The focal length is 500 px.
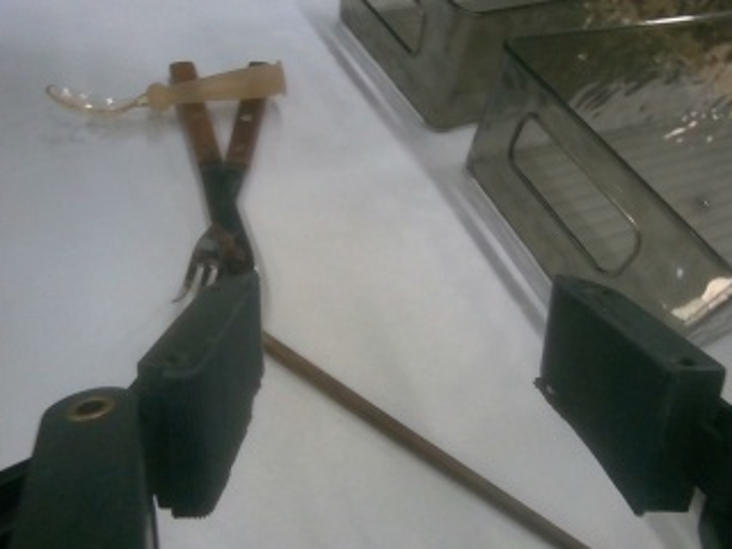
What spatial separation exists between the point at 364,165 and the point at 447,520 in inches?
7.44

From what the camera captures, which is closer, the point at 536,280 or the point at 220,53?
the point at 536,280

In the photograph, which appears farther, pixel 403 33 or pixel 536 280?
pixel 403 33

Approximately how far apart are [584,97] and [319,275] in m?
0.195

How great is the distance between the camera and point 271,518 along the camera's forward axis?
0.568ft

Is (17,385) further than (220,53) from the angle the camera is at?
No

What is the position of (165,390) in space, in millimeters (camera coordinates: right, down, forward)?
(-26, 15, 65)

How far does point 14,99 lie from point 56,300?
0.501 ft

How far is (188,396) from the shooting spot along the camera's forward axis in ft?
0.216

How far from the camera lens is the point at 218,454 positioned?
0.242ft

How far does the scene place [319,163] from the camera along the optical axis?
0.284 metres

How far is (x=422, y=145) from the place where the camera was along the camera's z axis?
306 mm

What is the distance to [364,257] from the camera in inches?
9.78

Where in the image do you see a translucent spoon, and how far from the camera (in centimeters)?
(158, 92), 28.1 centimeters

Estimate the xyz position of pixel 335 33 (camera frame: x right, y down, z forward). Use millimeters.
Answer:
(-23, -181, 371)

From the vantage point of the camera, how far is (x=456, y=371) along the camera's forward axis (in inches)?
8.53

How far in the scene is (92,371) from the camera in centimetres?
19.6

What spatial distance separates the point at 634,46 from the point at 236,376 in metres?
0.300
